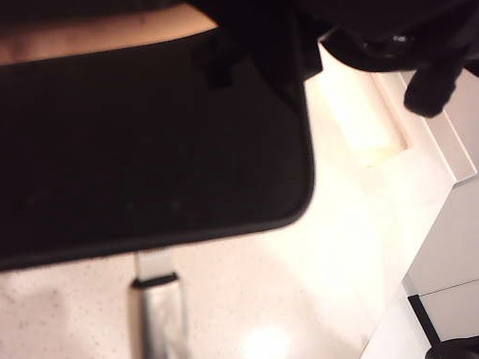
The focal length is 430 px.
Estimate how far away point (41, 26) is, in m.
0.065
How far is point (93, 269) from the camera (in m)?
0.185
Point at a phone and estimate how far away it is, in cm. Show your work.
Pixel: (94, 141)
Opposite edges: (85, 55), (116, 254)
Span in pixels = √((116 − 85)² + (254 − 55)²) = 201 px
True span ≈ 3.2 cm
Distance from the camera = focal length × true span / span in pixels = 430 × 3.2 / 201 = 6.8 cm
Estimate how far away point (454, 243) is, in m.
2.089
